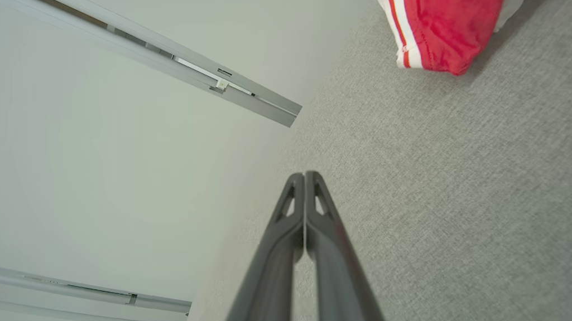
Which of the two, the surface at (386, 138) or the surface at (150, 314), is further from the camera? The surface at (150, 314).
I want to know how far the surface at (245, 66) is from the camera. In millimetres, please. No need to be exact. Roughly 705 millimeters.
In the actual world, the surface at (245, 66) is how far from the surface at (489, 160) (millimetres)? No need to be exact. Roughly 645 millimeters.
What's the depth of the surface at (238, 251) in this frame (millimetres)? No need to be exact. Roughly 464 millimeters.
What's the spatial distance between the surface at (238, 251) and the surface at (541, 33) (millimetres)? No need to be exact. Roughly 449 millimeters.
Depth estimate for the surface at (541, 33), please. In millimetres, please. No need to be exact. Roughly 143 millimeters.
